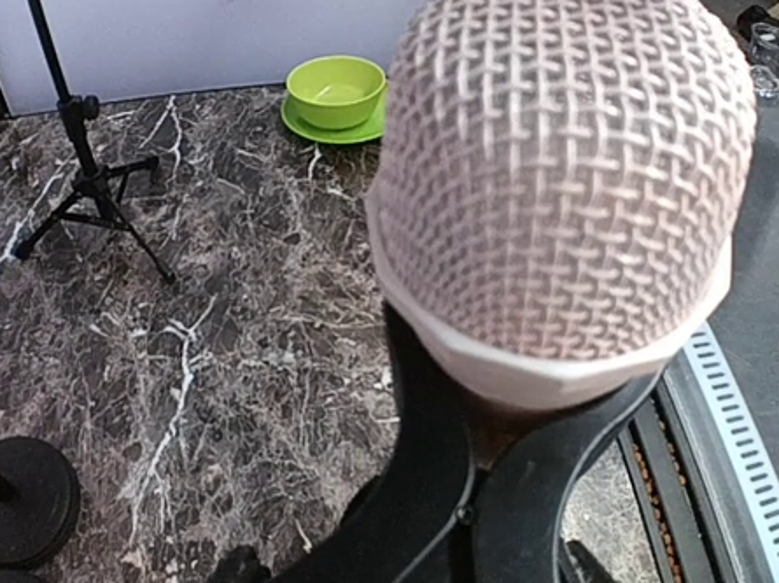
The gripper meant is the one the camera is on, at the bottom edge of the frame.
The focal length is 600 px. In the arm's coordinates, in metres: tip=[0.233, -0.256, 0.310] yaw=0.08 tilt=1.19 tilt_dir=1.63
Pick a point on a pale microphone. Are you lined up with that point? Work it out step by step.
Pale microphone: pixel (554, 200)
Going straight down, the gripper lands at: (411, 573)
Offset right in the picture ≈ 0.015 m
Offset up in the picture ≈ 0.024 m
Picture right, in the arm's axes = (cos(yaw), sin(yaw)) = (cos(0.08), sin(0.08)) = (0.997, 0.080)
Picture up, in the arm's axes = (-sin(yaw), cos(yaw)) = (-0.080, 0.997)
Move = offset right × picture right + offset up × picture up = 0.015 × (0.997, 0.080) + 0.024 × (-0.080, 0.997) = (0.013, 0.025) m
Target = tip + move = (0.233, -0.256) + (0.013, 0.025) = (0.246, -0.231) m
Length of the move = √(0.013² + 0.025²) = 0.028 m
Lined up (within 0.02 m)? 0.028 ≥ 0.02, so no
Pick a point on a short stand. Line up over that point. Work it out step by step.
Short stand: pixel (20, 489)
Going straight down, the gripper lands at: (411, 573)
Offset right in the picture ≈ -0.278 m
Offset up in the picture ≈ 0.106 m
Picture right, in the arm's axes = (cos(yaw), sin(yaw)) = (cos(0.08), sin(0.08)) = (0.997, 0.080)
Picture up, in the arm's axes = (-sin(yaw), cos(yaw)) = (-0.080, 0.997)
Move = offset right × picture right + offset up × picture up = -0.278 × (0.997, 0.080) + 0.106 × (-0.080, 0.997) = (-0.286, 0.083) m
Target = tip + move = (0.233, -0.256) + (-0.286, 0.083) = (-0.053, -0.173) m
Length of the move = √((-0.286)² + 0.083²) = 0.298 m
Lined up already (within 0.02 m)? 0.298 ≥ 0.02, so no
